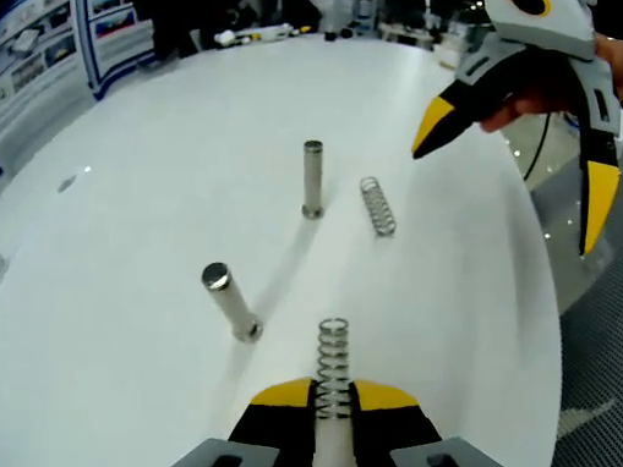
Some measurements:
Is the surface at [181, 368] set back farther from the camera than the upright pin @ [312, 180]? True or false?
false

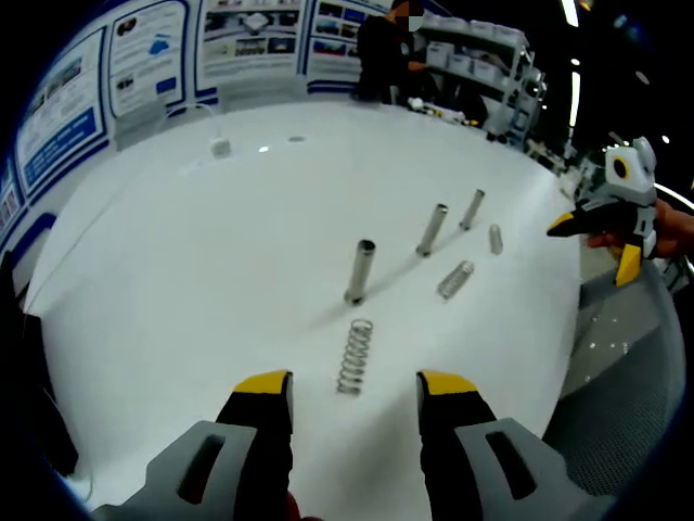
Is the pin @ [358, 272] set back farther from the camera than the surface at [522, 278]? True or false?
false

